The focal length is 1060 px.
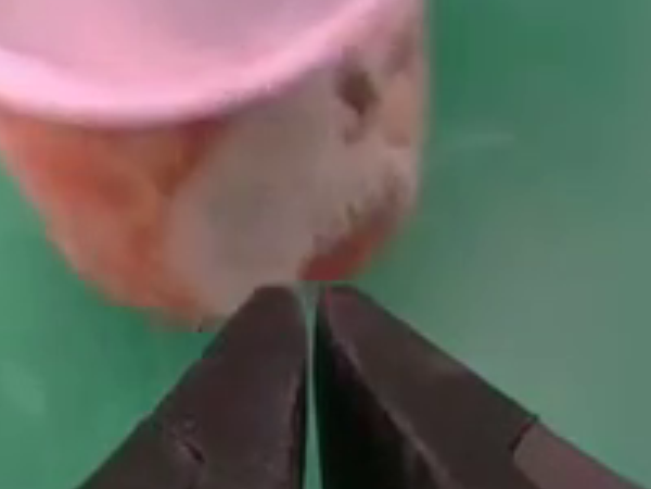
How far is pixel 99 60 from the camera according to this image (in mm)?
114

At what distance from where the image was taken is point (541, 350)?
152 mm

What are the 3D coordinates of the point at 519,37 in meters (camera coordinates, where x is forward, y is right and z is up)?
(0.176, 0.031, 0.034)

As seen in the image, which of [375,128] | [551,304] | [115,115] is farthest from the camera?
[551,304]

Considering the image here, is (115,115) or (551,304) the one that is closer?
(115,115)

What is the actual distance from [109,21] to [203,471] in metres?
0.06

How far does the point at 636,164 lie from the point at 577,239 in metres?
0.02

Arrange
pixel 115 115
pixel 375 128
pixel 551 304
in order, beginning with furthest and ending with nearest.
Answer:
1. pixel 551 304
2. pixel 375 128
3. pixel 115 115

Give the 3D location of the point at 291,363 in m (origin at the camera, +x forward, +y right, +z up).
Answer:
(0.087, -0.003, -0.009)

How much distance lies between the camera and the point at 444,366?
0.09 m

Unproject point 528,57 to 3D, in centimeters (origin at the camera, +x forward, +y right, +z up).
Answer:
(17.5, 3.3, 3.1)

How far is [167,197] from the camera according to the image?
120 millimetres

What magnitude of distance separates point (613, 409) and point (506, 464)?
82mm

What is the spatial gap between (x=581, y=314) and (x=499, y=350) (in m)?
0.01

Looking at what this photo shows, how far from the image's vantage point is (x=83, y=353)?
6.07 inches

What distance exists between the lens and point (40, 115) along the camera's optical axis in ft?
0.35

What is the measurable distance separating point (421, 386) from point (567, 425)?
0.231ft

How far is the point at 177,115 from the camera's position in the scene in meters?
0.10

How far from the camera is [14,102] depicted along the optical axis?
10.6 centimetres

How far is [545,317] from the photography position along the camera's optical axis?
0.506 feet

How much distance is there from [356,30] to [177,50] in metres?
0.02

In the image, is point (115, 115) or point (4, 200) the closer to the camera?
point (115, 115)
